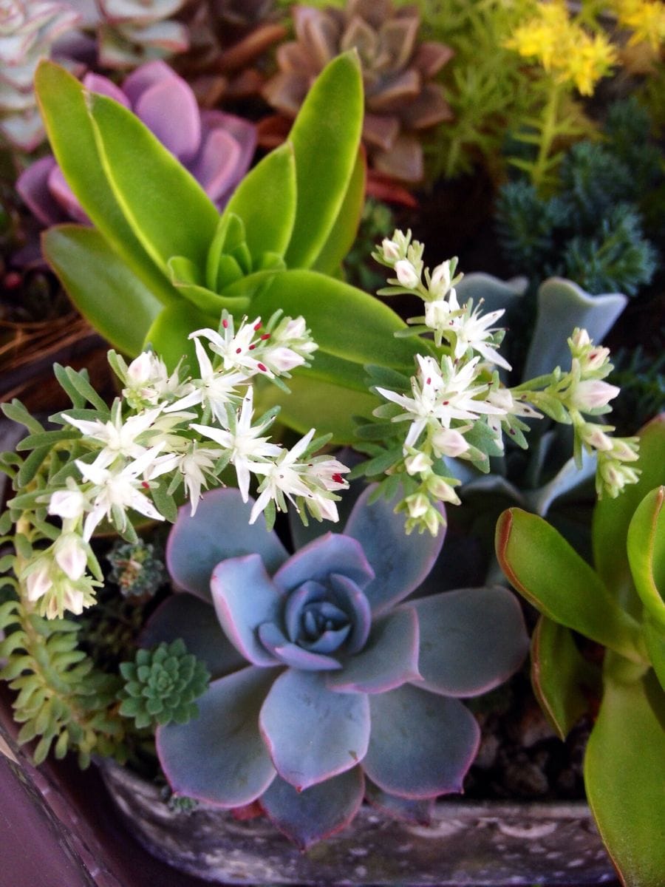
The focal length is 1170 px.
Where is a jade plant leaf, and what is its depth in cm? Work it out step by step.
Location: (89, 170)
Opposite edges: (40, 62), (164, 301)
Span in the image = √((164 - 40)² + (301 - 62)²) = 269 px
Real span ≈ 7.4 cm
Depth = focal length × real span / span in the image = 1170 × 7.4 / 269 = 32.2 cm
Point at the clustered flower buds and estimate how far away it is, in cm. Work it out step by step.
Location: (177, 452)
Opposite edges: (21, 569), (315, 346)
Span in the image = √((315 - 21)² + (569 - 346)²) = 369 px
Real span ≈ 8.1 cm
Depth = focal length × real span / span in the image = 1170 × 8.1 / 369 = 25.7 cm
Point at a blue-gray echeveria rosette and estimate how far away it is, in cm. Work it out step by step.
Location: (325, 667)
Opposite edges: (155, 616), (471, 715)
Span in the image = √((471 - 155)² + (715 - 616)²) = 331 px
Real span ≈ 9.0 cm
Depth = focal length × real span / span in the image = 1170 × 9.0 / 331 = 31.8 cm
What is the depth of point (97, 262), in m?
0.356
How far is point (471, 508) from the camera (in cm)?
36.2
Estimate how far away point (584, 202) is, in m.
0.400
